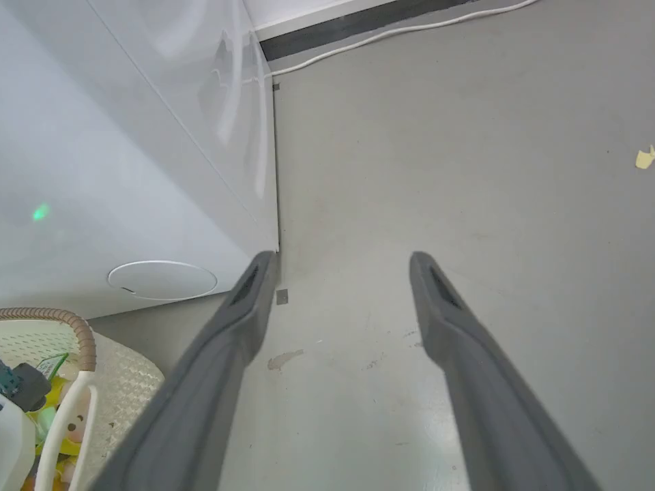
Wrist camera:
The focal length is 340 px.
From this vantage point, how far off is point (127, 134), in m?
Roughly 0.206m.
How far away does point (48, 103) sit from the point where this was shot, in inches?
Roughly 7.1in.
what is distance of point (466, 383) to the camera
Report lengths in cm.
Roughly 7.1cm.
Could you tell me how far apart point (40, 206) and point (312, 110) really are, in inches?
Roughly 18.2in.
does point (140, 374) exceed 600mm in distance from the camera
Nope.
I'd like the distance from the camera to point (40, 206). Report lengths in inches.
Roughly 9.9in.
